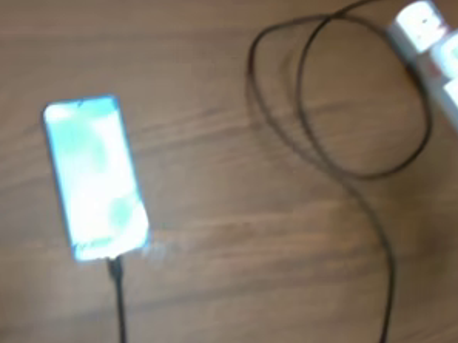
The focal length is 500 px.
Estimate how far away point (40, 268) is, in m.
0.476
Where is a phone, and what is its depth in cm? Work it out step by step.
Location: (107, 220)
Edge pixels: (80, 99), (114, 257)
Span in pixels = sqrt((114 - 80)**2 + (257 - 99)**2) = 162 px
Physical span ~ 16.1 cm
Distance = focal length * physical span / span in pixels = 500 * 16.1 / 162 = 49.7 cm
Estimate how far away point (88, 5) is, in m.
0.533
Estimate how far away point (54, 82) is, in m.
0.509
